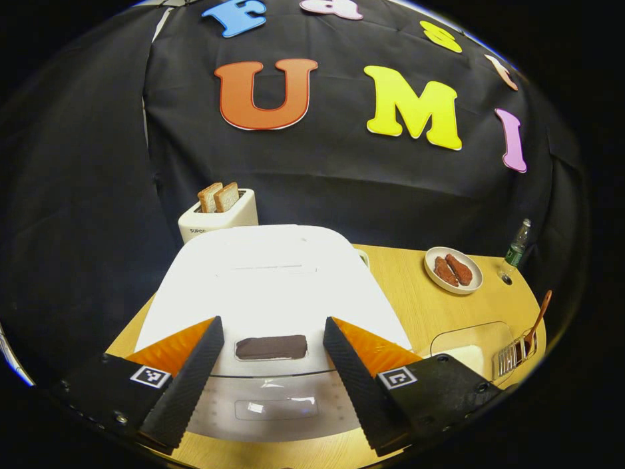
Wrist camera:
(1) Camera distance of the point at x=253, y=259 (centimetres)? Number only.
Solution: 24.2
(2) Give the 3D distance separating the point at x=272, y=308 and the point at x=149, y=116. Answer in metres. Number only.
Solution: 0.767
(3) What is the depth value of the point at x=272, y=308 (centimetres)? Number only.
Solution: 18.0
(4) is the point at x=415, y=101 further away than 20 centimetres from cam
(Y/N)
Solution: Y
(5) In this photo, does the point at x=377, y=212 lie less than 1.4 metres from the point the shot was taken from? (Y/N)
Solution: Y
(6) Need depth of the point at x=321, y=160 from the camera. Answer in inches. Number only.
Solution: 22.9
